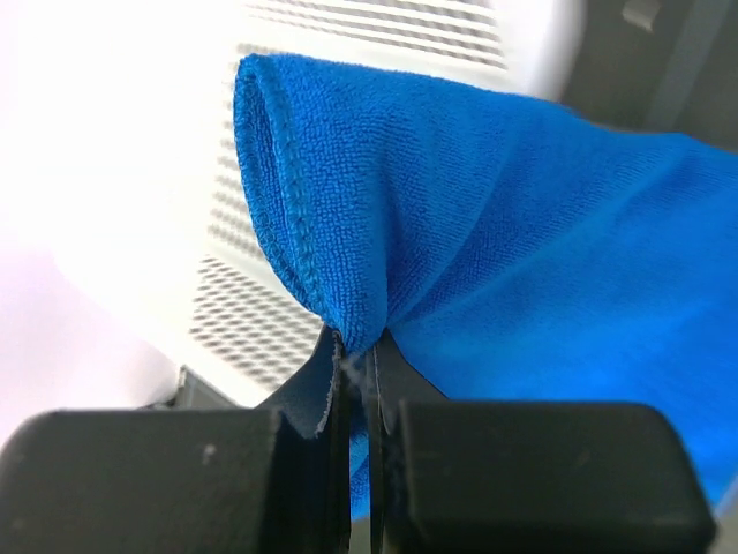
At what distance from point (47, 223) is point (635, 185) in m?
0.428

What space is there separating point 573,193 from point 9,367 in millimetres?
477

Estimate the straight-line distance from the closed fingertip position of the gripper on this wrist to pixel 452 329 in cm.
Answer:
3.1

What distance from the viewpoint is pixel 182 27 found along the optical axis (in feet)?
1.192

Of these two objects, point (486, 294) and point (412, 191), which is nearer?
point (412, 191)

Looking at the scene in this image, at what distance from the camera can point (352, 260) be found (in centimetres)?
11.5

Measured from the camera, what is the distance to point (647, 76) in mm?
243

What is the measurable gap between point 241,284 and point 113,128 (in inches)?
6.50

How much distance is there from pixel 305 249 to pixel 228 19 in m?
0.333

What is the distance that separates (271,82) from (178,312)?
0.902 feet

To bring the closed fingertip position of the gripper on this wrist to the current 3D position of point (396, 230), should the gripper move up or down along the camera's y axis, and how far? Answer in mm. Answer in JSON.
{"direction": "up", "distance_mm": 32}

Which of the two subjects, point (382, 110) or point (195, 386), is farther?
point (195, 386)

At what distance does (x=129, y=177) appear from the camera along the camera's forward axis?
0.390m

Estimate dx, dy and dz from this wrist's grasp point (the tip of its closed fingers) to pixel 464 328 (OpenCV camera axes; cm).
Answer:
(3.5, -0.2, 0.4)

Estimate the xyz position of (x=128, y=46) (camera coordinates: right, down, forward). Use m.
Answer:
(-0.189, -0.182, 0.350)

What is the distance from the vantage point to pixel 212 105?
40.4 cm

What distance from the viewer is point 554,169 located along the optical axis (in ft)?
0.568

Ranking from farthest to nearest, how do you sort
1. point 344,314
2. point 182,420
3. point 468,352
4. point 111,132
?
1. point 111,132
2. point 468,352
3. point 344,314
4. point 182,420

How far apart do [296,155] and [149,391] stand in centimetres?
52.7

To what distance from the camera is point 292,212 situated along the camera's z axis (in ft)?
0.381

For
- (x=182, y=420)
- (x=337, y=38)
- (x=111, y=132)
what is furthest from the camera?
(x=111, y=132)

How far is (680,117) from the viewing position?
23.8 centimetres

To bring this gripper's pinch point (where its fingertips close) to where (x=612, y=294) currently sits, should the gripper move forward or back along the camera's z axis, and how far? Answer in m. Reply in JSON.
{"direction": "forward", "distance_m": 0.023}

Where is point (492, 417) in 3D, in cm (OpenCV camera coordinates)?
(0.9, 1.0, 3.4)

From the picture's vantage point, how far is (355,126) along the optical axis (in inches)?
4.49

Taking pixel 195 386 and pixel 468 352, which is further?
pixel 195 386

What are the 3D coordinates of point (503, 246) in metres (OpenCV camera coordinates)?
(0.046, -0.011, 0.157)
